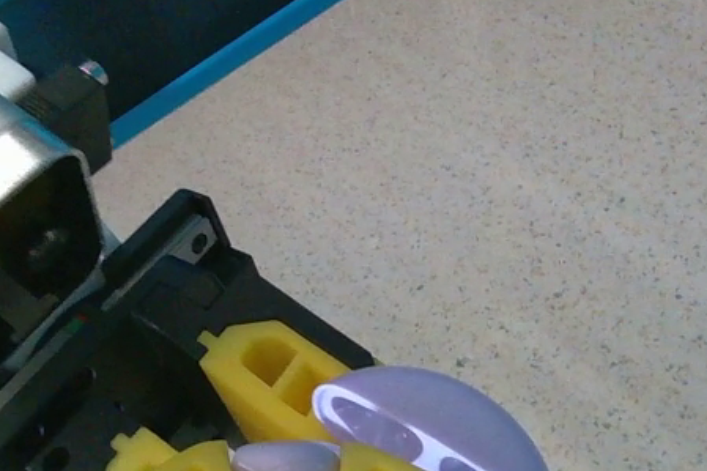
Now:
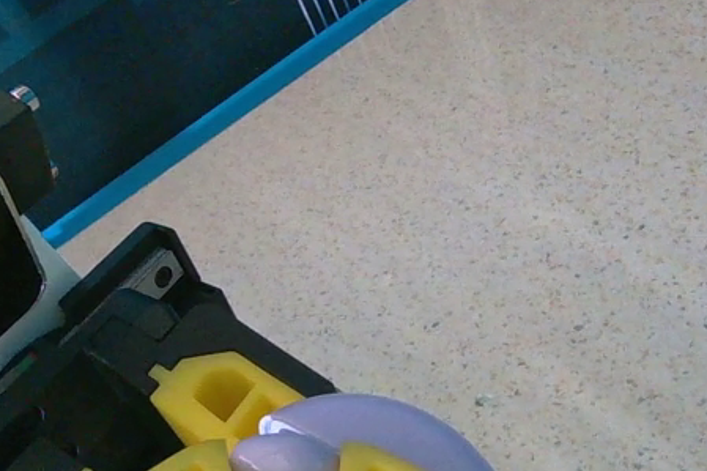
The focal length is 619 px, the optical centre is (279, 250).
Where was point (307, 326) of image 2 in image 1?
[294, 286]
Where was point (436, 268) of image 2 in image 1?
[422, 233]
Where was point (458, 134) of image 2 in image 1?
[448, 101]
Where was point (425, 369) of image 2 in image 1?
[409, 330]
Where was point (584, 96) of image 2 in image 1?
[573, 69]
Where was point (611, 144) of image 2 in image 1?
[597, 117]
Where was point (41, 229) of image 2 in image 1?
hidden
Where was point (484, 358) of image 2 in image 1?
[466, 321]
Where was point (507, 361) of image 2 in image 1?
[488, 325]
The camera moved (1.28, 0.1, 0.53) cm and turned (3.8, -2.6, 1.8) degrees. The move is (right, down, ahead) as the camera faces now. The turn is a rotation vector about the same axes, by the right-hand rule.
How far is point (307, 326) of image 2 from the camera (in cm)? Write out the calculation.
In image 1: (294, 286)
Lens distortion: small
Without the rotation = (294, 286) rotated by (-3.8, 2.6, -1.8) degrees = (324, 327)
Parallax in x = 324 - 307 = 17 px
Pixels from centre = 324 - 279 = 45 px
Depth = (focal length * move right - pixels from centre * move ahead) / parallax = (619 * 1.28 - 45 * 0.53) / 17 = (792.32 - 23.85) / 17 = 768.47 / 17 = 45.2 cm
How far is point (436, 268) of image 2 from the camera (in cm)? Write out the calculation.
In image 1: (422, 233)
Lens distortion: small
Without the rotation = (422, 233) rotated by (-3.8, 2.6, -1.8) degrees = (452, 269)
Parallax in x = 452 - 436 = 16 px
Pixels from centre = 452 - 279 = 173 px
Depth = (focal length * move right - pixels from centre * move ahead) / parallax = (619 * 1.28 - 173 * 0.53) / 16 = (792.32 - 91.69) / 16 = 700.63 / 16 = 43.8 cm
